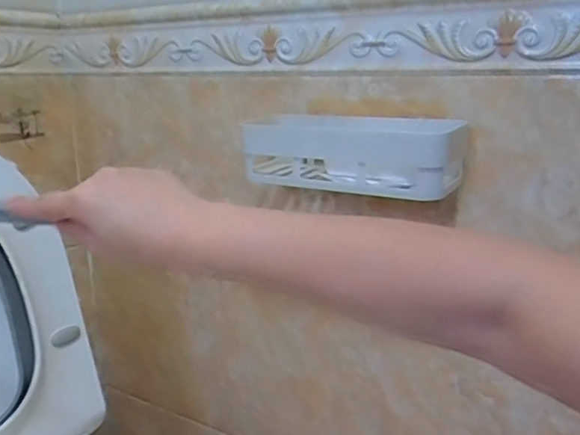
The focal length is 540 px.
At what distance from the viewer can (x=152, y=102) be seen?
0.776 meters

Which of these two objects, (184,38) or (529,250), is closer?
(529,250)

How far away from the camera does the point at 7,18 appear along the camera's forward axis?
0.750 m

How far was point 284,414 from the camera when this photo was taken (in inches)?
32.43

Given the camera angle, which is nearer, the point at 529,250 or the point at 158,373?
the point at 529,250

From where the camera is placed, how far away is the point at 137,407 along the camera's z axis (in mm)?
1010

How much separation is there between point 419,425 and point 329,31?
511 millimetres

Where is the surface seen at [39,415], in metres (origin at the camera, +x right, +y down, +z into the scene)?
(-0.289, 0.231, 0.641)

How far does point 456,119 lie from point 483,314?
322 millimetres

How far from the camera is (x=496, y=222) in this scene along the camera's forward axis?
574 mm

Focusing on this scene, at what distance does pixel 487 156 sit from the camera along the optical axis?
565mm

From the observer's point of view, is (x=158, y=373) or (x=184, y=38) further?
(x=158, y=373)

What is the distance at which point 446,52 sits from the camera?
1.759ft

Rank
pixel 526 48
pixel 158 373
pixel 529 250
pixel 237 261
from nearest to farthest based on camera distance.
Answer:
1. pixel 529 250
2. pixel 237 261
3. pixel 526 48
4. pixel 158 373

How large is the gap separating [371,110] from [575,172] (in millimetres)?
230

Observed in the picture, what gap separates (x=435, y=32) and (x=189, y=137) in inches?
14.45

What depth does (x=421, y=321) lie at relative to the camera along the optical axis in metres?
0.326

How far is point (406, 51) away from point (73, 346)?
0.517 meters

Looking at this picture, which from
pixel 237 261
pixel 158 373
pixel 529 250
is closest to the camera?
pixel 529 250

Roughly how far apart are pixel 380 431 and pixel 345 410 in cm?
5.5

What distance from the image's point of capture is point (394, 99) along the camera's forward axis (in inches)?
23.26

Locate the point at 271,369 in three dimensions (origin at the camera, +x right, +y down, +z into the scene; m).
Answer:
(-0.027, 0.228, 0.806)

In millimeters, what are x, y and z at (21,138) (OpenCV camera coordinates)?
(-395, -116, 815)
